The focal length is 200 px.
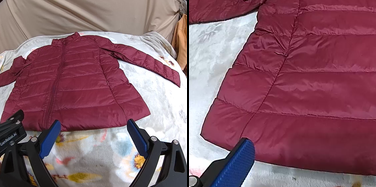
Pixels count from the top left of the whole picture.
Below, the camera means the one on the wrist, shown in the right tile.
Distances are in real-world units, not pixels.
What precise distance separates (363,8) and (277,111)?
0.688 feet

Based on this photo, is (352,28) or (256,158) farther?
(352,28)

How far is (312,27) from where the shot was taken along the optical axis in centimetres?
29.9

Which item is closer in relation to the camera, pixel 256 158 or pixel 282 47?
pixel 256 158

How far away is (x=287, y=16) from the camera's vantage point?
329 millimetres

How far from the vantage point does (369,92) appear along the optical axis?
21.6 cm

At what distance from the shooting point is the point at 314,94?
23.8cm

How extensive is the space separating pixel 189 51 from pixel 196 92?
12.4 centimetres

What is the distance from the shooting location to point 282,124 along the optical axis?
0.744ft

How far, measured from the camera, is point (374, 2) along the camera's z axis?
0.29 metres

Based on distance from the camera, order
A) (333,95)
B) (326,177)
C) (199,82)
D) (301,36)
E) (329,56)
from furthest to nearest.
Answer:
(199,82), (301,36), (329,56), (333,95), (326,177)

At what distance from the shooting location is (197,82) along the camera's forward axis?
0.34 metres

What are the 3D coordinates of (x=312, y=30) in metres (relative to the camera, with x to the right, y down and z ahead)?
(0.043, -0.095, 0.295)

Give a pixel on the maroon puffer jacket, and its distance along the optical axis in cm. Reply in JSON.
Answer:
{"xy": [369, 48], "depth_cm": 24.5}

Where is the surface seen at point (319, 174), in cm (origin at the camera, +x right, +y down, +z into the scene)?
(3.6, 8.7, 20.6)

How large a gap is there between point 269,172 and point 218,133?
0.08m

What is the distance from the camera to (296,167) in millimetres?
203

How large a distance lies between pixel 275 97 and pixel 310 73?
54mm
